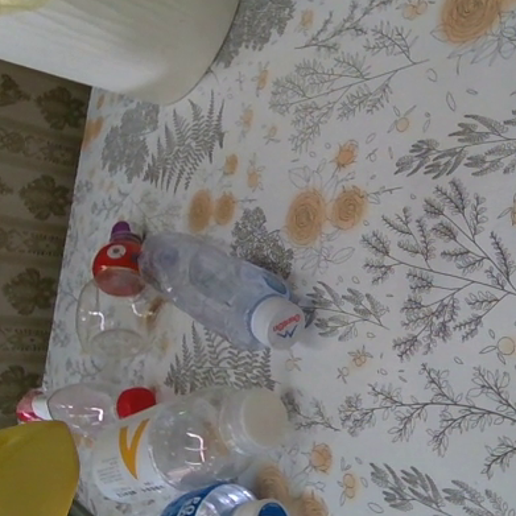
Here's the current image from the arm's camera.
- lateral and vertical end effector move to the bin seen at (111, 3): left: 7 inches, up: 3 inches
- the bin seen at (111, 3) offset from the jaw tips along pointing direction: 15 inches
